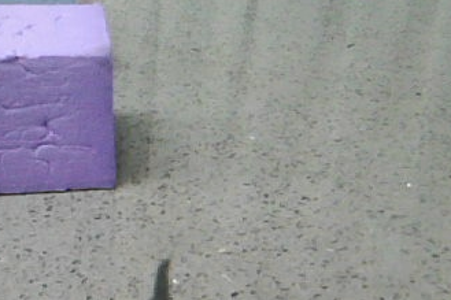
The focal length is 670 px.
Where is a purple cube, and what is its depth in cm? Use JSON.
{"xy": [30, 62], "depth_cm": 24.3}
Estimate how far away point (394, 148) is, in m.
0.30
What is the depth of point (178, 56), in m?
0.40
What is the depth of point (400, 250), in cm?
24.0
